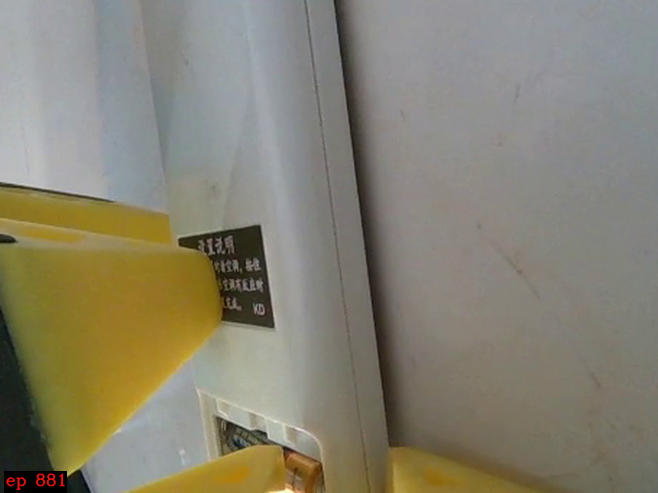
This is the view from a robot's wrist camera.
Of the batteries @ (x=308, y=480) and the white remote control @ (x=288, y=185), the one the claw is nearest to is the batteries.
